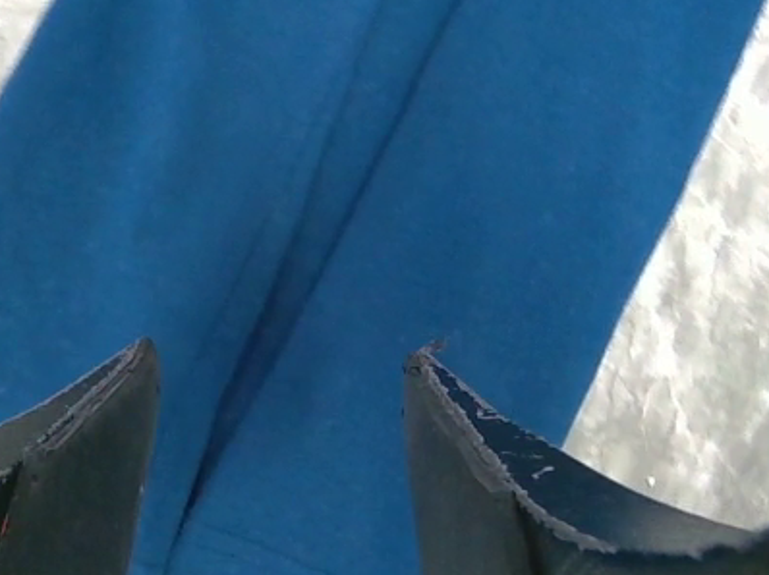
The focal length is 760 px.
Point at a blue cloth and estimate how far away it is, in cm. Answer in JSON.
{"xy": [364, 91], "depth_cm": 24.7}
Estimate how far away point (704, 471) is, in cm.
26.1
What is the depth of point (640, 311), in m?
0.259
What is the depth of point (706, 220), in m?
0.261
